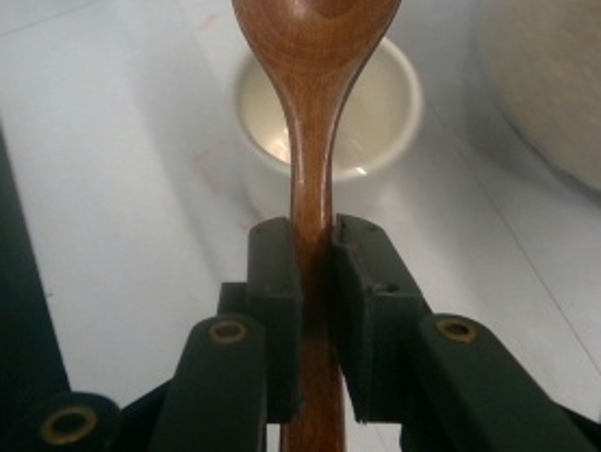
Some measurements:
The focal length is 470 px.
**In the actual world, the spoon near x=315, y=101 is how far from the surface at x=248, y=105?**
A straight line from the spoon near x=315, y=101 to the surface at x=248, y=105 would be 2.9 in long.

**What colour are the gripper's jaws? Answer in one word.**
Black

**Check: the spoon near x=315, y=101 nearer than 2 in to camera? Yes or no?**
no

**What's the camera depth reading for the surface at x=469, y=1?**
The camera is separated from the surface at x=469, y=1 by 10.1 in.

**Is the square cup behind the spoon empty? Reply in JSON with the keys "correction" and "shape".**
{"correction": "The cup behind the spoon is not square.", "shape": "round"}

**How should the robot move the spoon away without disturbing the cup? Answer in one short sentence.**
Keep a firm grip on the handle and lift the spoon clear of the cup before moving it sideways.

